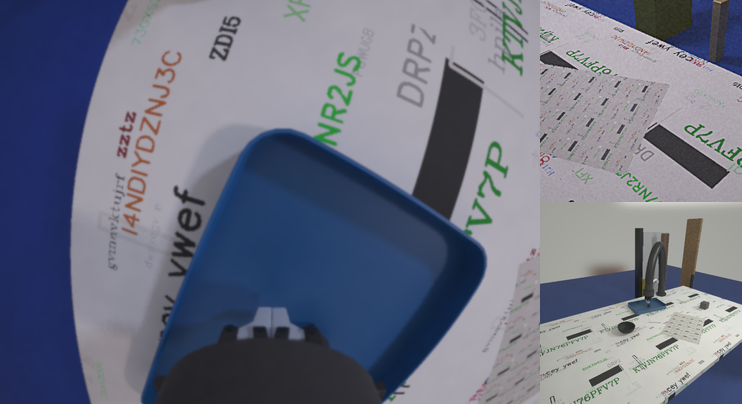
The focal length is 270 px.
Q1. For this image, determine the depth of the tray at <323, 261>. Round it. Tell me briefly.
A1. In camera coordinates, the tray at <323, 261> has a depth of 0.16 m.

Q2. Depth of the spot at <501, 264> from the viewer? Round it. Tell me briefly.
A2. The spot at <501, 264> appears at a camera distance of 0.16 m.

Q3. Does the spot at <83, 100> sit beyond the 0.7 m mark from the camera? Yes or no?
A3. yes

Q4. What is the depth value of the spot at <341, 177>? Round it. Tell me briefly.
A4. Relative to the camera, the spot at <341, 177> sits at a depth of 0.15 m.

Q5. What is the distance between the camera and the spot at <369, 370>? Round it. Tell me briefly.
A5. The range from the camera to the spot at <369, 370> is 0.17 m.

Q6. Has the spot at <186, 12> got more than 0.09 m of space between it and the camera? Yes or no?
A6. yes

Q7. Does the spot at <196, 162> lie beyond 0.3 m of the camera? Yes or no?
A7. no

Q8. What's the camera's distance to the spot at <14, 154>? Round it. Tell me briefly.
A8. In this image, the depth of the spot at <14, 154> is roughly 1.00 m.

